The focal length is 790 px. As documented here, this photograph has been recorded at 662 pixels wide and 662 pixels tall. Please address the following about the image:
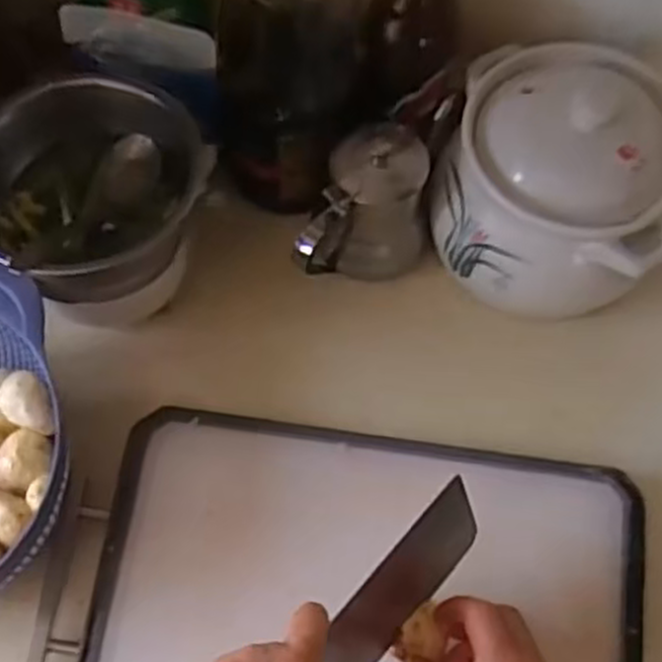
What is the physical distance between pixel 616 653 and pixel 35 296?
453 mm

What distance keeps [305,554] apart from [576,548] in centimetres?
18.7

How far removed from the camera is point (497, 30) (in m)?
0.620

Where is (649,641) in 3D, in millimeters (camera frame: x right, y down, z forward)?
(231, 225, 553)

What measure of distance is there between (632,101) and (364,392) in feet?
0.874

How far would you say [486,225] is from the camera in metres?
0.590

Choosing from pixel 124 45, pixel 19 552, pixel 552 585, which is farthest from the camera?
pixel 124 45

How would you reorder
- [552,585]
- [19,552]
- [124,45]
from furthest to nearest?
[124,45] > [552,585] > [19,552]

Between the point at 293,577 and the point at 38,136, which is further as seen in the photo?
the point at 38,136

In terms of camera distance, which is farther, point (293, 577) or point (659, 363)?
point (659, 363)

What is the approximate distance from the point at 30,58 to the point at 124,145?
0.358 feet

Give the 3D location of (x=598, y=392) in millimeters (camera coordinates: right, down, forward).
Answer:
(205, 51, 620)

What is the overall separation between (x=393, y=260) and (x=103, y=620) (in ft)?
1.155

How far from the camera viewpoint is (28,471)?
50.8 centimetres

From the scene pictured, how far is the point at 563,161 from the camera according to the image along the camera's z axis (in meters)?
0.569

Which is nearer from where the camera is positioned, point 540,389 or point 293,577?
point 293,577

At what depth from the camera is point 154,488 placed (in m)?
0.552

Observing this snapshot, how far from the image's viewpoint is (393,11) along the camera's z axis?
576 mm

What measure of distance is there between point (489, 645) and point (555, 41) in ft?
1.423

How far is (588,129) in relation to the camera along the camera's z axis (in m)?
0.560

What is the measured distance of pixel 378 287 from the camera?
0.653m

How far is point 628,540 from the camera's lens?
0.546 metres

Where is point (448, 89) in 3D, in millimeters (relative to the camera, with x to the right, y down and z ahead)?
(85, -172, 634)
